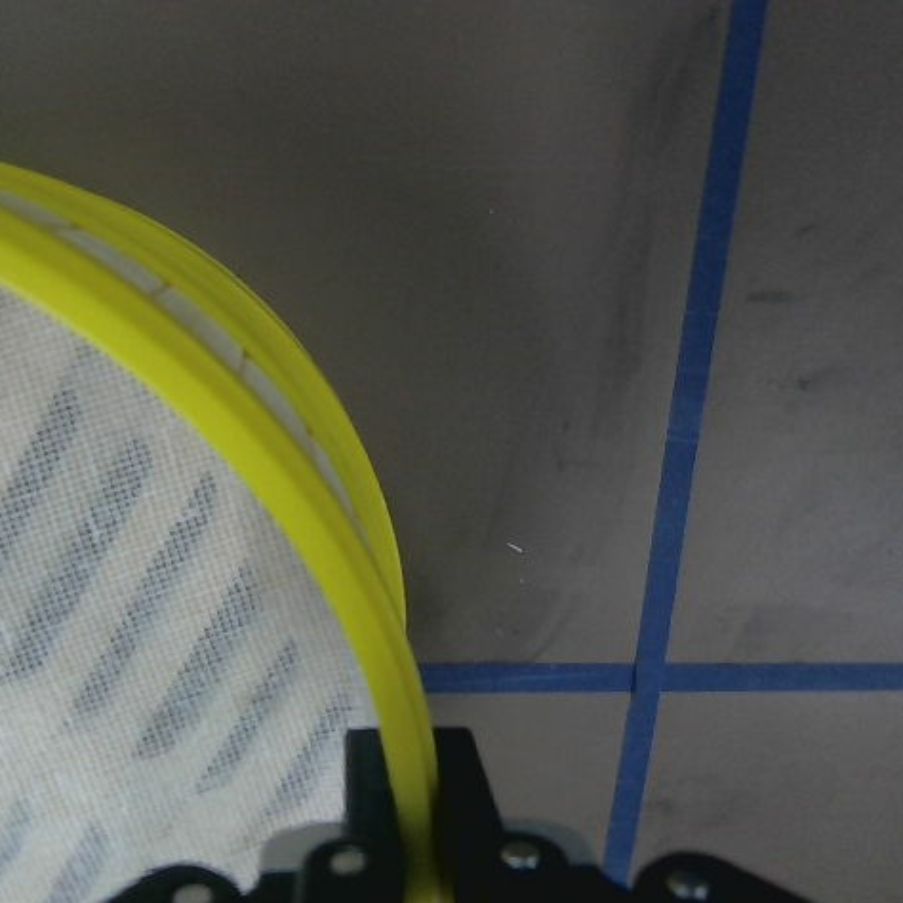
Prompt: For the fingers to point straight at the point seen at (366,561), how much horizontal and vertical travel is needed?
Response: 0.8 cm left, then 4.8 cm up

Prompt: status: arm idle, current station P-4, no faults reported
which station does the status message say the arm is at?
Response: station P-4

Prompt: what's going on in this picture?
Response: a black gripper at the bottom edge is at the rim of a round object with a pale mesh-like face, above a grey-brown surface marked with crossing strips of tape.

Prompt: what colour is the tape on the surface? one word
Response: blue

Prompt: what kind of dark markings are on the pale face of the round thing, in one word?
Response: stripes

